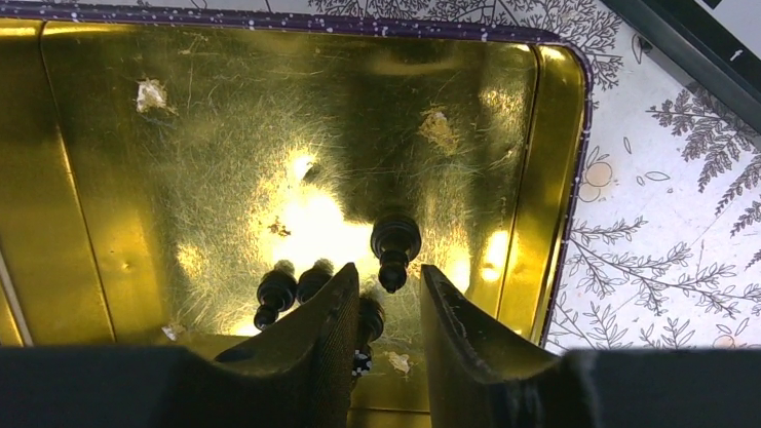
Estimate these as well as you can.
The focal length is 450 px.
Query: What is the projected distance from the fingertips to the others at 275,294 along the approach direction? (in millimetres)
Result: The fingertips would come level with the others at 275,294 after a forward move of 10 mm.
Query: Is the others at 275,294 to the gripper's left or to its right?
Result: The others at 275,294 is positioned to the gripper's left.
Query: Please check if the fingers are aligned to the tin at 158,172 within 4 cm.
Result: nope
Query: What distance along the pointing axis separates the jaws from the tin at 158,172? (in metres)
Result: In the pointing direction, the distance still to close between the jaws and the tin at 158,172 is 0.039 m.
